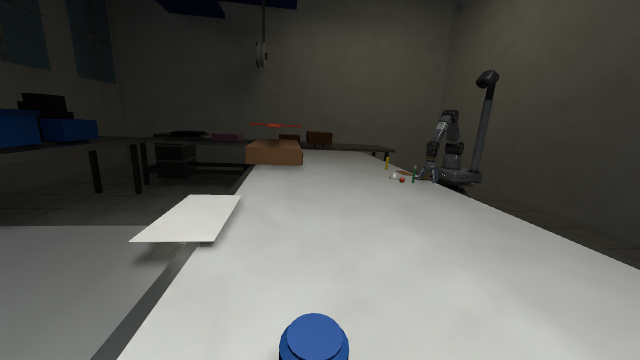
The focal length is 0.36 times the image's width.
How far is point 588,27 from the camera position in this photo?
3.415 m

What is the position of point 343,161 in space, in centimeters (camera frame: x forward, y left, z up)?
(246.7, -23.8, 18.7)

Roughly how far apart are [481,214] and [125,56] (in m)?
7.321

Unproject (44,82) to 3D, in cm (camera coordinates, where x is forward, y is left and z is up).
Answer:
(388.8, 439.5, 155.5)

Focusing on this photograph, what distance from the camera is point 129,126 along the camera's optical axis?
581.3 cm

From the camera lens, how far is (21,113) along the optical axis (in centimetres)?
201.9

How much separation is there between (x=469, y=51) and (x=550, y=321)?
6.802 m

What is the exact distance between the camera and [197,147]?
20.082ft

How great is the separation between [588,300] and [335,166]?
170.7 cm

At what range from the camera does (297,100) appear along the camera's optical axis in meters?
6.162

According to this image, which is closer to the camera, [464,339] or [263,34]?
[464,339]

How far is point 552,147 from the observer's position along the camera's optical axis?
3.842 metres

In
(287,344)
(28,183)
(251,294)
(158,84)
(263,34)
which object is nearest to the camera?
(287,344)

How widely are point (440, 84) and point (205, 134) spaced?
19.706 ft

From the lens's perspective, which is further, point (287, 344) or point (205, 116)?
point (205, 116)

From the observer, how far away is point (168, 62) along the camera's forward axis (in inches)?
220.66

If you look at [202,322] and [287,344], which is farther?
[202,322]

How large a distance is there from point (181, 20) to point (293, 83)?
9.085 ft

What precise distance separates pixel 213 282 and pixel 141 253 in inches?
15.24

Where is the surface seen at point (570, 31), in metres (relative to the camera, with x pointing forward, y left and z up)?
(3.633, -3.734, 2.213)

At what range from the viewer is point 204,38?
5.584 m

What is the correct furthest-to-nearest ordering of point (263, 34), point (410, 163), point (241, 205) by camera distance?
point (410, 163) > point (263, 34) > point (241, 205)

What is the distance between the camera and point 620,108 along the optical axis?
3067 mm
